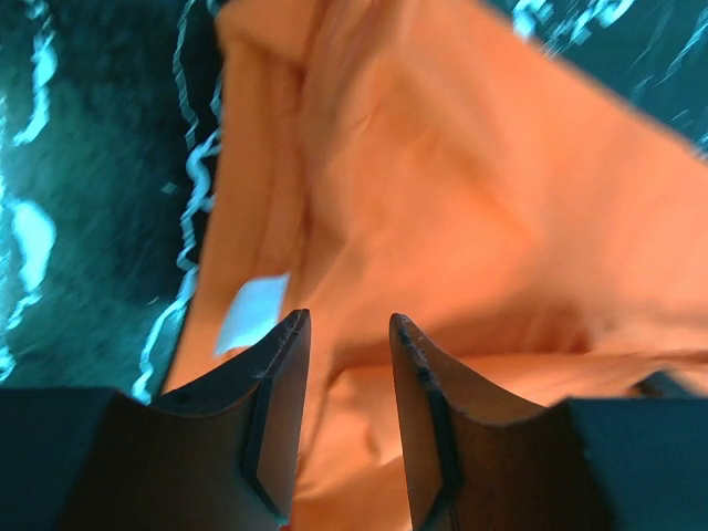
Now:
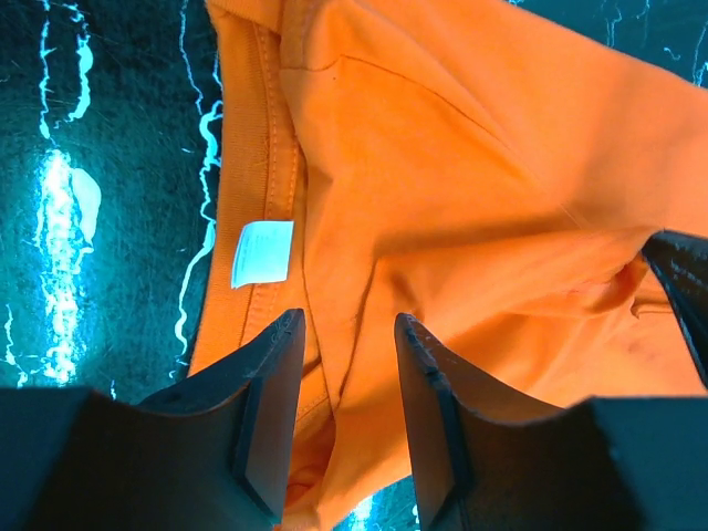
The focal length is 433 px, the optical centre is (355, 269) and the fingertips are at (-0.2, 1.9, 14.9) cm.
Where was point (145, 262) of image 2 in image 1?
[105, 314]
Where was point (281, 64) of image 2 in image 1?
[302, 105]
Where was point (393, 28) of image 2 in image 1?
[443, 86]
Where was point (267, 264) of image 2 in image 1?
[254, 326]
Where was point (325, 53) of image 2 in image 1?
[363, 107]
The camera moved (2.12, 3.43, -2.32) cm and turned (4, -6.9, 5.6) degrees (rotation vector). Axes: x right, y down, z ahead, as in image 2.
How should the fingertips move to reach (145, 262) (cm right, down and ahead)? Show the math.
Same point in image 1: (105, 314)
Lens distortion: small
Without the rotation = (105, 314) rotated by (-4, 6.9, -5.6) degrees = (175, 362)
Disparity in y = 362 - 262 = 100 px
Pixels from centre = 362 - 269 = 93 px
Depth = (focal length * move down - pixels from centre * move ahead) / disparity = (433 * 3.43 - 93 * (-2.32)) / 100 = (1485.19 - (-215.76)) / 100 = 1700.95 / 100 = 17.0 cm
Right of the camera = (x - centre x) * depth / focal length = (145 - 355) * 17.0 / 433 = -8.2 cm
Down from the camera = (y - centre y) * depth / focal length = (262 - 269) * 17.0 / 433 = -0.3 cm
From the fingertips = (right, down, depth) - fingertips = (-8.2, -0.3, 17.0) - (-0.2, 1.9, 14.9) = (-8.0, -2.2, 2.1) cm
Between the fingers? no
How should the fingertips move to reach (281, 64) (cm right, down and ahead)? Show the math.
Same point in image 1: (302, 105)
Lens distortion: small
Without the rotation = (302, 105) rotated by (-4, 6.9, -5.6) degrees = (341, 143)
Disparity in y = 143 - 64 = 79 px
Pixels from centre = 143 - 269 = -126 px
Depth = (focal length * move down - pixels from centre * move ahead) / disparity = (433 * 3.43 - (-126) * (-2.32)) / 79 = (1485.19 - 292.32) / 79 = 1192.87 / 79 = 15.1 cm
Right of the camera = (x - centre x) * depth / focal length = (281 - 355) * 15.1 / 433 = -2.6 cm
Down from the camera = (y - centre y) * depth / focal length = (64 - 269) * 15.1 / 433 = -7.1 cm
From the fingertips = (right, down, depth) - fingertips = (-2.6, -7.1, 15.1) - (-0.2, 1.9, 14.9) = (-2.4, -9.0, 0.2) cm
Between the fingers? no
